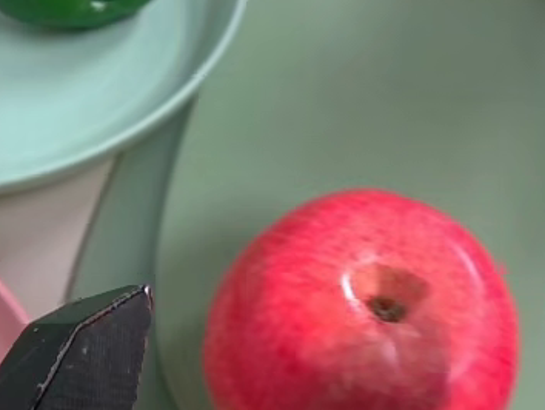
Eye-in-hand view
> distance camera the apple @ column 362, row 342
approx. 12 centimeters
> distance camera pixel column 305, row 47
approx. 24 centimeters
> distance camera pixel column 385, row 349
approx. 12 centimeters
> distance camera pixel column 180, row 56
approx. 23 centimeters
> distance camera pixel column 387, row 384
approx. 12 centimeters
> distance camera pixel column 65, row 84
approx. 22 centimeters
